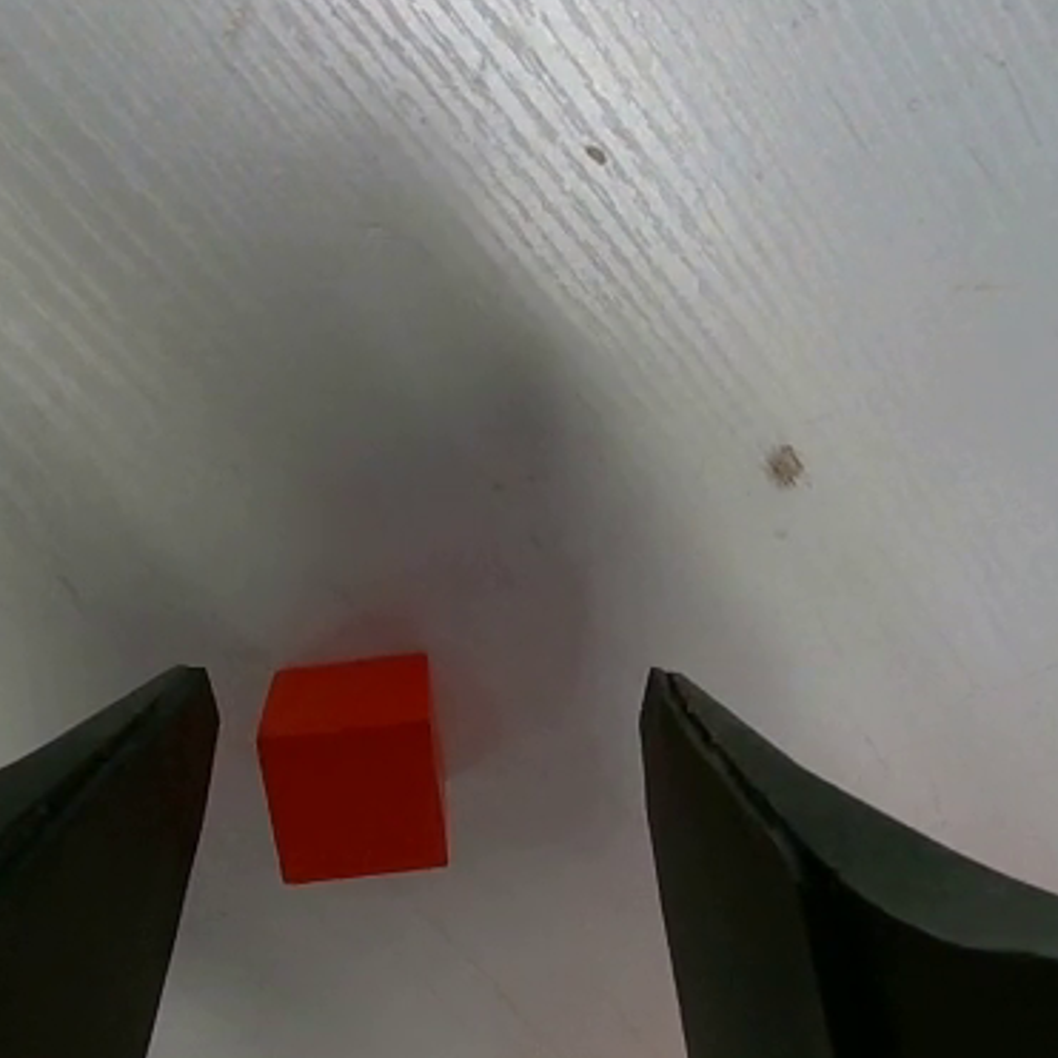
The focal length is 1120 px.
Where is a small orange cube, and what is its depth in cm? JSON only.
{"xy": [352, 765], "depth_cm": 15.8}
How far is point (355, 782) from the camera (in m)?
0.16
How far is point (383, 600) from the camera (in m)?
0.18
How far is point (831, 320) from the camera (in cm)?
16.7
